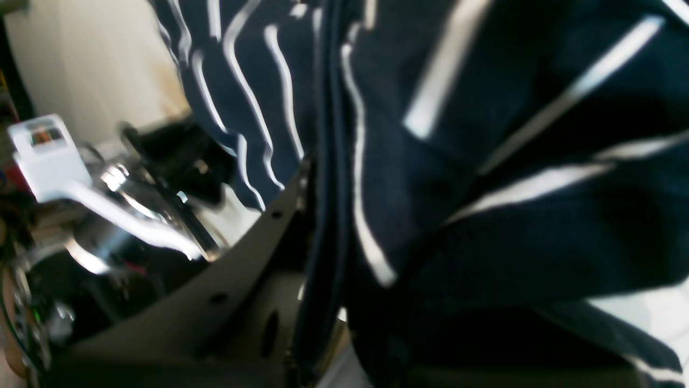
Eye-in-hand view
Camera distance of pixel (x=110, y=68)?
Approx. 355mm.
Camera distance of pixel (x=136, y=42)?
Approx. 305mm.
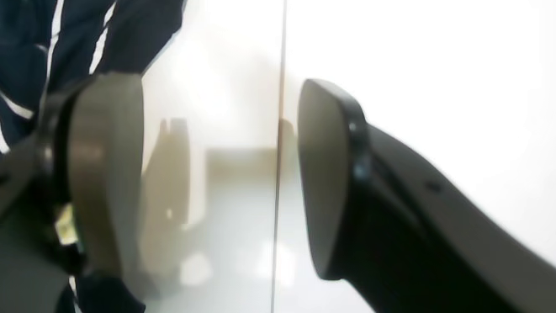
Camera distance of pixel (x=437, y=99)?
Approx. 199mm.
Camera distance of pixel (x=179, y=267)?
Approx. 206mm.
